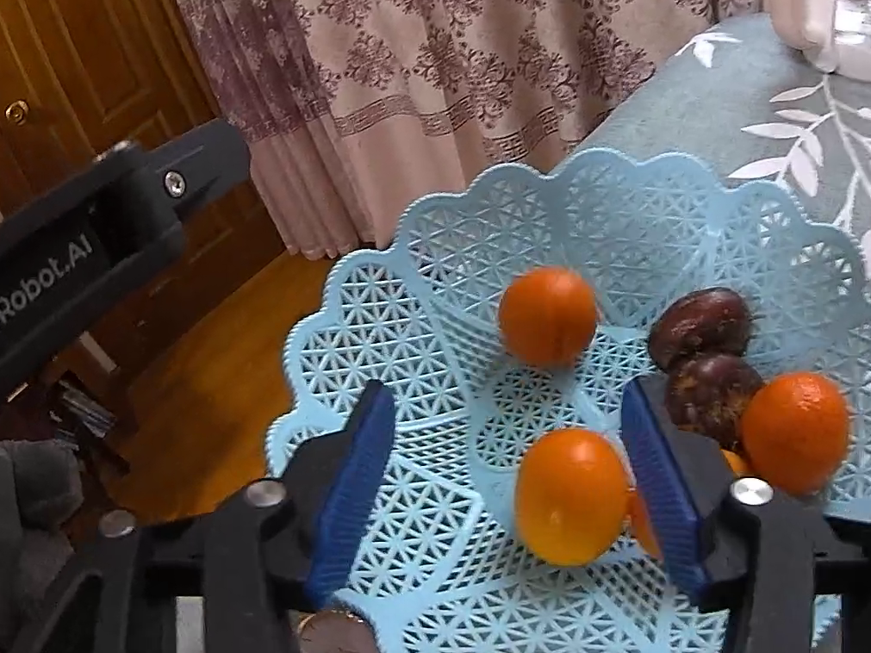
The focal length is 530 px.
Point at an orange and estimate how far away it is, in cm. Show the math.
Location: (548, 315)
Edge pixels: (549, 266), (549, 370)
Size in the image = 370 − 266 = 104 px
Actual size ≈ 4.2 cm
Depth = focal length × actual size ÷ size in the image = 530 × 4.2 ÷ 104 = 21.4 cm
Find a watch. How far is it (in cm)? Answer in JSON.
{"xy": [339, 647], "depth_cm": 14.0}
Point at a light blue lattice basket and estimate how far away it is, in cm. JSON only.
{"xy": [600, 238], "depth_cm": 24.0}
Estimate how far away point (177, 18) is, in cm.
128.7
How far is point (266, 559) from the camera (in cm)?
6.4
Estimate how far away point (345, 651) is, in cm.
14.0
